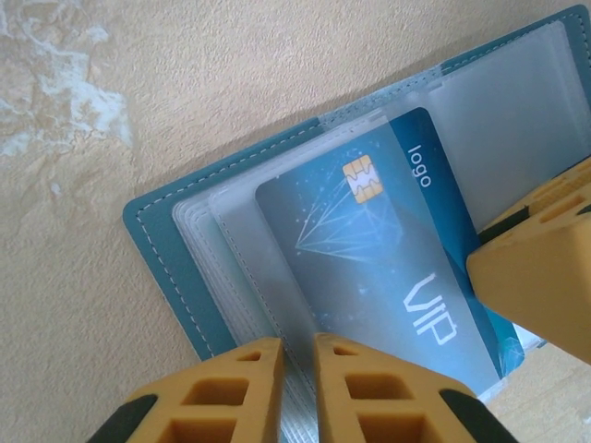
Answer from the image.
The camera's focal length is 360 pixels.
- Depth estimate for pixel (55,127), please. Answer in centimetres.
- 8.8 cm
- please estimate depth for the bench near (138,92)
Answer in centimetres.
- 9.3 cm
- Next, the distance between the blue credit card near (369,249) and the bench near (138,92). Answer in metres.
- 0.073 m
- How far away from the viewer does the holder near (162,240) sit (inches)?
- 3.6 in
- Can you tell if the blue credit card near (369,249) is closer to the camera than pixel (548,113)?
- yep
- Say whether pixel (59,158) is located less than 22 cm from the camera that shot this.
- yep
